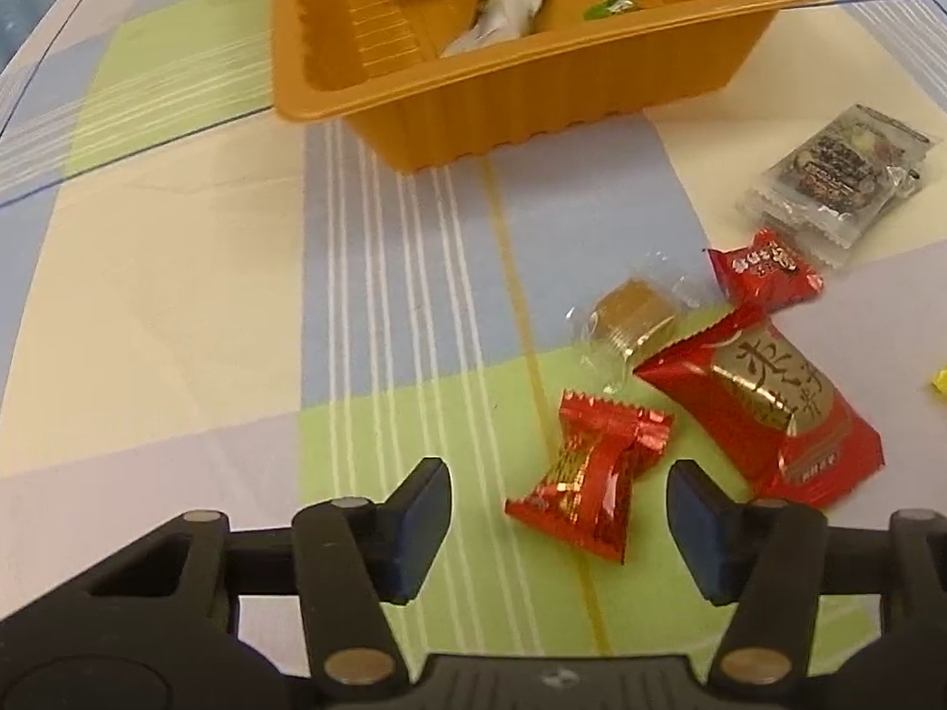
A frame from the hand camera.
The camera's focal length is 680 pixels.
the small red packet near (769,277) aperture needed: 2.4 centimetres
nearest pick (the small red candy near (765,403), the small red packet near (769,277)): The small red candy
